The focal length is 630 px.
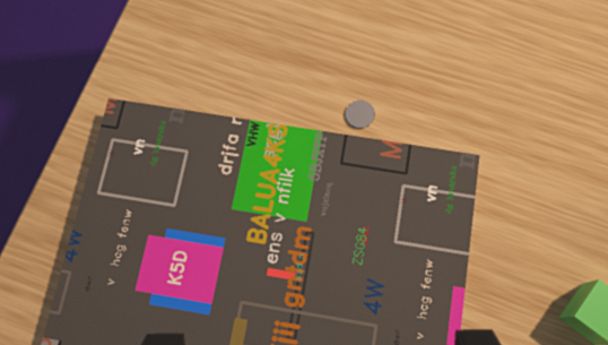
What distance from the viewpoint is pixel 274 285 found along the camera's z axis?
35.3cm

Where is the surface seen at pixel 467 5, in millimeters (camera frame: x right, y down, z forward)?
(107, -110, 410)

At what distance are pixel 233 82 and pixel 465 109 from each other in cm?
14.7

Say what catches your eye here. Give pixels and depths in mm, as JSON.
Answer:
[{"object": "coin", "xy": [359, 114], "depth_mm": 391}, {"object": "book", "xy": [271, 261], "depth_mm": 356}, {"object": "block", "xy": [599, 313], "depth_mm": 332}]

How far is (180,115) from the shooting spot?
0.38m

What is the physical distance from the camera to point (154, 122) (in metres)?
0.38

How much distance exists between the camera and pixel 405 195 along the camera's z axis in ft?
1.19

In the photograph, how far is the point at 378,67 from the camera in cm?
40.1

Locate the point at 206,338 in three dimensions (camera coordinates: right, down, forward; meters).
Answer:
(-0.054, 0.091, 0.347)

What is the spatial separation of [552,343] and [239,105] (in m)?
0.23

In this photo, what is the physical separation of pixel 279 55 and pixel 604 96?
0.675 feet

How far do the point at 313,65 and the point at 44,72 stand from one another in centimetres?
99.0

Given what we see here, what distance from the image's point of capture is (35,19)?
4.177 ft

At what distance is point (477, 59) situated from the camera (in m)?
0.40

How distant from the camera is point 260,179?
36.9 cm
